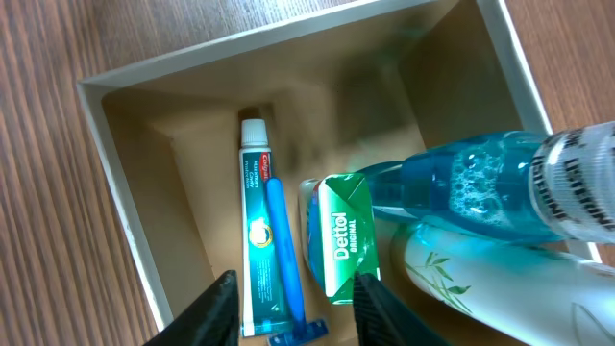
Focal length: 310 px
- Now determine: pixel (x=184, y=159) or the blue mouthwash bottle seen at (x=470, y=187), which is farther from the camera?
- pixel (x=184, y=159)
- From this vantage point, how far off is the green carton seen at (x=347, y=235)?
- 0.137 meters
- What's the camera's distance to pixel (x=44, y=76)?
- 0.211 meters
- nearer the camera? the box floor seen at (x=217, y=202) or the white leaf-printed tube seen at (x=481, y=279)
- the white leaf-printed tube
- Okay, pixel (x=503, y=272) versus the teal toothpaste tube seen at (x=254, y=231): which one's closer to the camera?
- pixel (x=503, y=272)
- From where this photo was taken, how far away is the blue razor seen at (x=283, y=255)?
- 0.207 meters
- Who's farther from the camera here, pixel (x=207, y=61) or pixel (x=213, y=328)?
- pixel (x=207, y=61)
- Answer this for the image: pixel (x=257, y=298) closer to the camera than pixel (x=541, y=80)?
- yes
